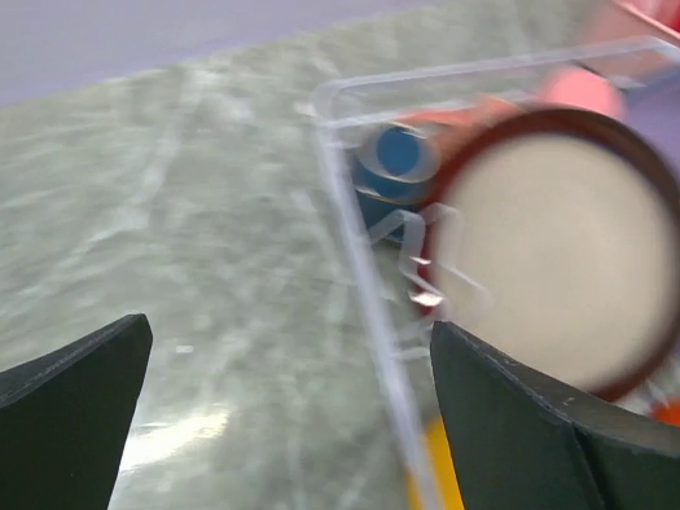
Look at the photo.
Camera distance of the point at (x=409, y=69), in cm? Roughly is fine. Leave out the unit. 53
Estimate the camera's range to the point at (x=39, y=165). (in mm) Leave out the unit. 434
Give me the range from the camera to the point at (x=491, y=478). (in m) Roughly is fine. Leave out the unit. 0.10
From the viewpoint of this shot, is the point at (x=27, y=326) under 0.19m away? No
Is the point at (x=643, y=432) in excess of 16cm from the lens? No
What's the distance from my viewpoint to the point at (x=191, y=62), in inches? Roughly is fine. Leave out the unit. 19
